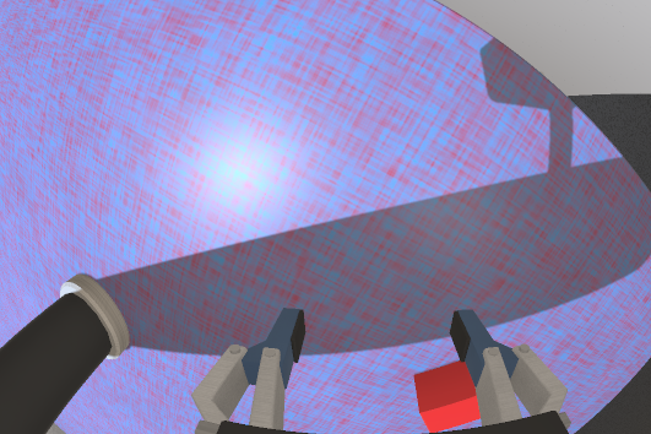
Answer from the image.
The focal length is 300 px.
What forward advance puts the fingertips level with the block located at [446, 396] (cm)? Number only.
1.1
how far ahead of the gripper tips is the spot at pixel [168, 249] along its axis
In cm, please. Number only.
4.4
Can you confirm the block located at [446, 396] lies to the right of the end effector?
yes
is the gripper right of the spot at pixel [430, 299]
no
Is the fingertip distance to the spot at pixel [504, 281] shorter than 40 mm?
no
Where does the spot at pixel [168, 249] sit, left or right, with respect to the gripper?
left
